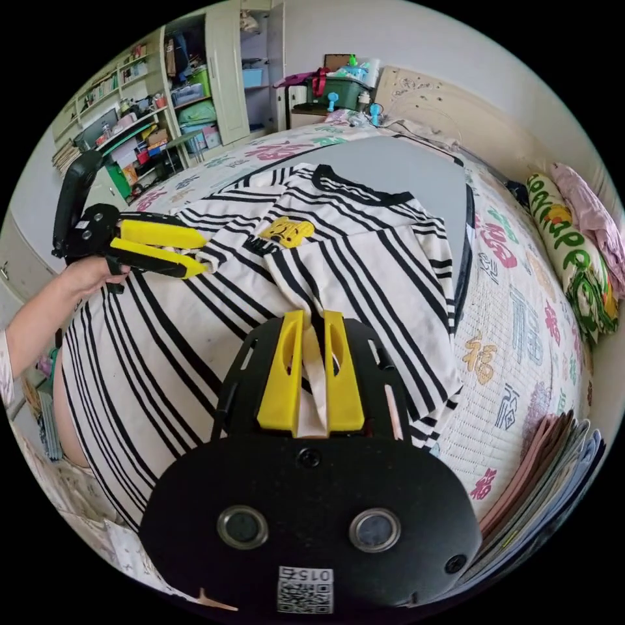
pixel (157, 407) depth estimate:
169 mm
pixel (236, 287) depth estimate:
237 mm
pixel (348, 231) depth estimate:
277 mm
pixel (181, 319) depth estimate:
218 mm
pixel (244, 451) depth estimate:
46 mm
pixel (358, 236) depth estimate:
264 mm
